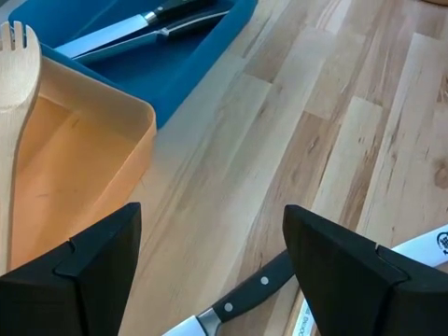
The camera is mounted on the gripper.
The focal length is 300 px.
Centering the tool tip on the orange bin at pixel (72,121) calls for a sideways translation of 0.134 m left.
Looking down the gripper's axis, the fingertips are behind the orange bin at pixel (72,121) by 0.229 m.
